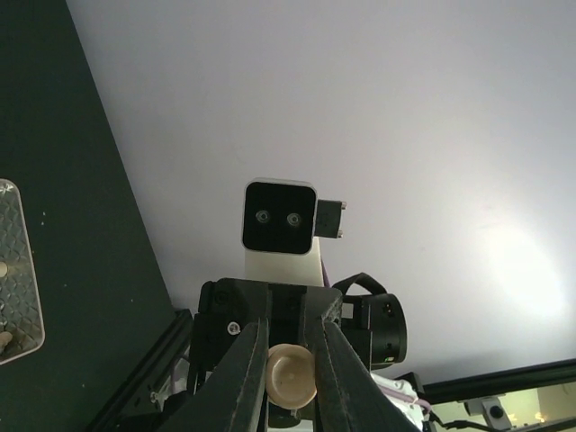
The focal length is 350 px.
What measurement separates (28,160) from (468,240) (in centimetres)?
70.6

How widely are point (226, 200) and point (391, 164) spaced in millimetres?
322

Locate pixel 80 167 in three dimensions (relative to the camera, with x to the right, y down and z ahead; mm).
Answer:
(-315, -76, 529)

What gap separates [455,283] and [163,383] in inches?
22.19

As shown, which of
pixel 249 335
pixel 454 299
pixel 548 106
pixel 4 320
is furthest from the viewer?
pixel 454 299

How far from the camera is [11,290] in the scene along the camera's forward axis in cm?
35.3

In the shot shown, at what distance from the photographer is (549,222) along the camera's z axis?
0.631 m

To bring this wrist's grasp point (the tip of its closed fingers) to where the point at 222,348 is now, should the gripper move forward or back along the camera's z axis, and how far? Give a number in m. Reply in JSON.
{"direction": "forward", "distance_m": 0.102}

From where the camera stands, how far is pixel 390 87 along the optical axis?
620 millimetres

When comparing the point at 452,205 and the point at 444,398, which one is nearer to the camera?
the point at 452,205

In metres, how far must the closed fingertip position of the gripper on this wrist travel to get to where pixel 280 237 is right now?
0.113

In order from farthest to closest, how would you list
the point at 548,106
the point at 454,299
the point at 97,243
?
the point at 454,299 > the point at 548,106 > the point at 97,243

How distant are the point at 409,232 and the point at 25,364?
1.977 feet

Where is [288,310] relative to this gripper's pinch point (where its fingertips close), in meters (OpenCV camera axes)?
(-0.001, 0.018, 0.097)

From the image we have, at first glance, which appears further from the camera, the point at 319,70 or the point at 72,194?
the point at 319,70

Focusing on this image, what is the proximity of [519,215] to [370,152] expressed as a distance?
294 millimetres

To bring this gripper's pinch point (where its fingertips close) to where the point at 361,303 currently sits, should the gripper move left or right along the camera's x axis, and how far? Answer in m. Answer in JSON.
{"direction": "right", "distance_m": 0.043}

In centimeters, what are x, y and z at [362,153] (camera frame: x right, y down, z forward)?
(13.3, -11.9, 64.8)

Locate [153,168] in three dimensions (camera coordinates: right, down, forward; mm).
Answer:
(-268, -98, 695)

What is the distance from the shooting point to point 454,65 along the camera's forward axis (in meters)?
0.600

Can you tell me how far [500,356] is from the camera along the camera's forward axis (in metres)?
0.699

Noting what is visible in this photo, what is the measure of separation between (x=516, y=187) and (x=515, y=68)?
20.2 centimetres

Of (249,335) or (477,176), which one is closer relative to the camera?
(249,335)

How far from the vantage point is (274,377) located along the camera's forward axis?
8.5 centimetres

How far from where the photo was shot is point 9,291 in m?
0.354

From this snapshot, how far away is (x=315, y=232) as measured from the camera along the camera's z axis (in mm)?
209

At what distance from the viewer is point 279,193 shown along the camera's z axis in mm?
202
